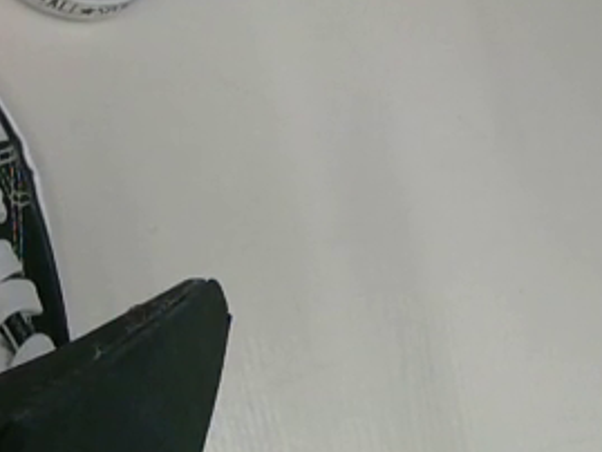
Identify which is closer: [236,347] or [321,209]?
[236,347]

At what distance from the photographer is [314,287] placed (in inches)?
15.19

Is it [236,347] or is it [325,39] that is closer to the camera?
[236,347]

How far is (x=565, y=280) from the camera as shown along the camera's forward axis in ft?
1.517

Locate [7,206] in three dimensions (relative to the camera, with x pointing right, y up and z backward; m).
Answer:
(-0.088, 0.006, -0.289)

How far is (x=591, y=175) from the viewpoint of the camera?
1.621 ft

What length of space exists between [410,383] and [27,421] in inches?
12.56

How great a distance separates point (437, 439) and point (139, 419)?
0.300m

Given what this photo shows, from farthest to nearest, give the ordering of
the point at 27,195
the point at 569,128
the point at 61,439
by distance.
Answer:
1. the point at 569,128
2. the point at 27,195
3. the point at 61,439

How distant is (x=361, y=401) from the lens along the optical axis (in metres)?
0.385

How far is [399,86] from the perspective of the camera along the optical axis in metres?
0.435

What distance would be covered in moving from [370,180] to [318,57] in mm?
63

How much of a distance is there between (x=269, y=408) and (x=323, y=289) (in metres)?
0.056

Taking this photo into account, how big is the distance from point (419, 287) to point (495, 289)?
48 mm

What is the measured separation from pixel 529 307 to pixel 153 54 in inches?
8.78

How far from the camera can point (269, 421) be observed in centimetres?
36.2

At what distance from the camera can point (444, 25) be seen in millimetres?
460

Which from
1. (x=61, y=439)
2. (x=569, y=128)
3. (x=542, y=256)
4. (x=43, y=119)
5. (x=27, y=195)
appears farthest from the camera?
(x=569, y=128)

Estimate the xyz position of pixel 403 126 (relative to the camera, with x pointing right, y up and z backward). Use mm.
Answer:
(51, 49, -431)

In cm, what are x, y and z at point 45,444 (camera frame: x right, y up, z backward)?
(-2.6, -2.2, -9.7)

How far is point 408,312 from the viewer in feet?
1.336

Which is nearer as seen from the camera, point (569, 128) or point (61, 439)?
point (61, 439)

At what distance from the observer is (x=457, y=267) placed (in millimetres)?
428
